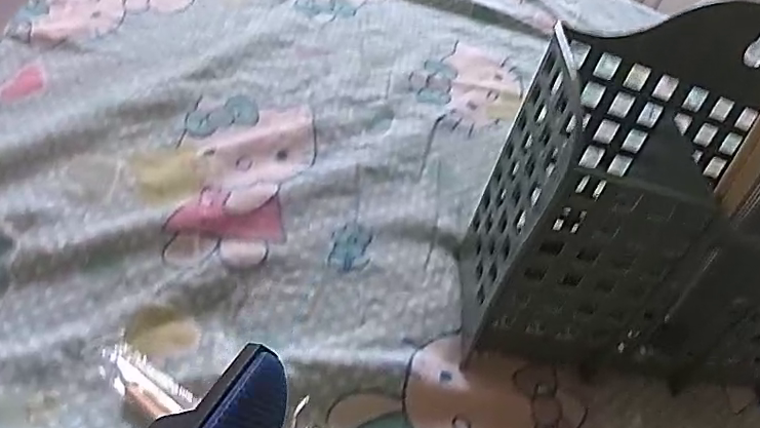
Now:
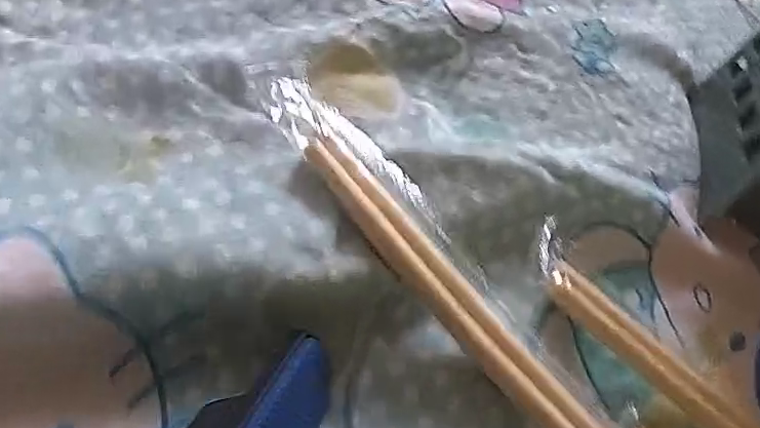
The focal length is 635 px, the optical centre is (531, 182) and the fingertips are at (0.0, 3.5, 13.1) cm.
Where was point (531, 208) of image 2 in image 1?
[286, 397]
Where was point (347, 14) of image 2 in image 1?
[150, 284]
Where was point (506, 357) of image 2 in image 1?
out of view
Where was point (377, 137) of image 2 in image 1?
[178, 370]
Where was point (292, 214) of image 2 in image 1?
out of view
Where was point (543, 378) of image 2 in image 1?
out of view
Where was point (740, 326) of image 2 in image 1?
out of view
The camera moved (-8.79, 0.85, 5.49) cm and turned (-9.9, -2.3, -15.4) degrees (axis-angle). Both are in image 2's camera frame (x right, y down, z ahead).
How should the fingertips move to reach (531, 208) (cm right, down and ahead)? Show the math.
In image 1: (286, 397)
Lens distortion: too large to triangulate
Depth ≈ 15.3 cm
Right of the camera = (x - centre x) · depth / focal length = (531 - 531) · 15.3 / 635 = 0.0 cm
Down from the camera = (y - centre y) · depth / focal length = (208 - 182) · 15.3 / 635 = 0.6 cm
Offset = (right, down, depth) - fingertips = (0.0, 0.6, 15.3) - (0.0, 3.5, 13.1) = (0.0, -2.9, 2.2) cm
Between the fingers? no
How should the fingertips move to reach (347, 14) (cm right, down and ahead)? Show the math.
In image 1: (150, 284)
Lens distortion: too large to triangulate
Depth ≈ 15.9 cm
Right of the camera ≈ -4.9 cm
Down from the camera ≈ -4.4 cm
Offset = (right, down, depth) - fingertips = (-4.9, -4.4, 15.9) - (0.0, 3.5, 13.1) = (-4.9, -7.9, 2.8) cm
Between the fingers? no
